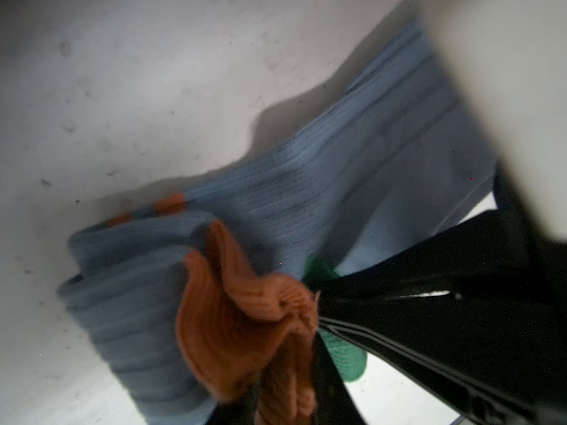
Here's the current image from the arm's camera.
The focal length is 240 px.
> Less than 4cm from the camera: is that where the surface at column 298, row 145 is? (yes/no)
no
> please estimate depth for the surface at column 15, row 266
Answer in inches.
3.2in
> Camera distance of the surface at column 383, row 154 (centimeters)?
10.5cm
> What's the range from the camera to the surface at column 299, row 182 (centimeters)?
9.2cm
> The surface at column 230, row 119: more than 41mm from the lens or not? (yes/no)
yes
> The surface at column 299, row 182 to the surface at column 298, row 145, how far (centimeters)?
1.3cm
